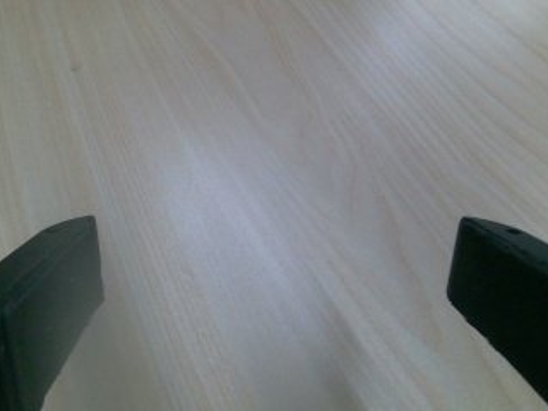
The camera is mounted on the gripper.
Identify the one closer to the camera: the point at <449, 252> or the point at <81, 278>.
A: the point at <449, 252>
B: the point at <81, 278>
B
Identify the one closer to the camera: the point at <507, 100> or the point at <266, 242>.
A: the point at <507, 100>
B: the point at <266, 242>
B
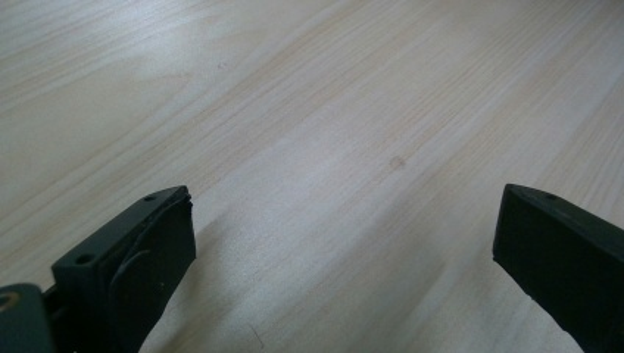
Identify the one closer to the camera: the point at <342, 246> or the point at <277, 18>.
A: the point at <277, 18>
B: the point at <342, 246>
B
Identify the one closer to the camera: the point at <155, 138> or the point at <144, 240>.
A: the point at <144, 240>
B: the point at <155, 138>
A
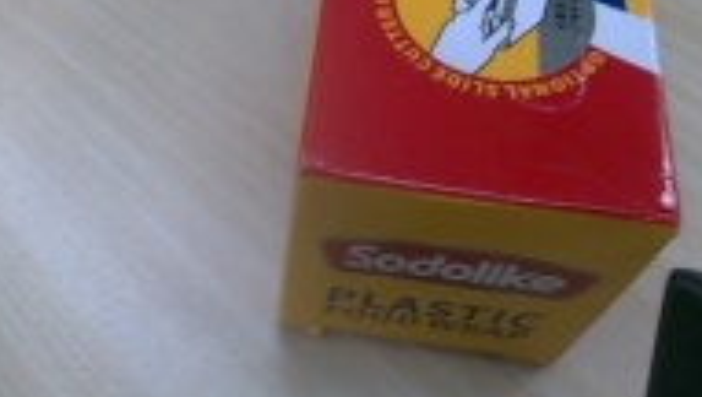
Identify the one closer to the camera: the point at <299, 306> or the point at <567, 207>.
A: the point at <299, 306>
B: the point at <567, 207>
B
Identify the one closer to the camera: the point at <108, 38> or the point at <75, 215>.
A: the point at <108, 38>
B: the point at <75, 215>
B
